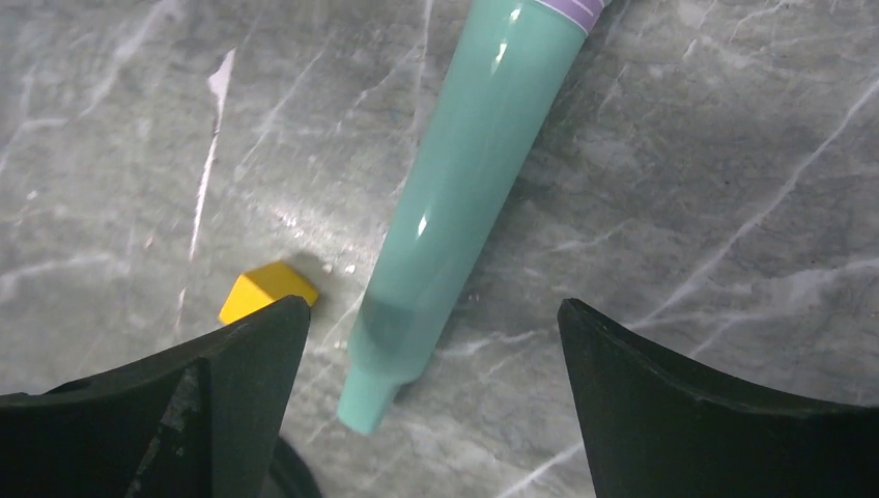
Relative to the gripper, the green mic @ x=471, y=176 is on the right.
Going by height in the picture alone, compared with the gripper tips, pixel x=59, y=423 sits lower.
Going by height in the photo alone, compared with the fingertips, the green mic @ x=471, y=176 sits higher.
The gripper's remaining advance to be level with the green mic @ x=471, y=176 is 24 millimetres.
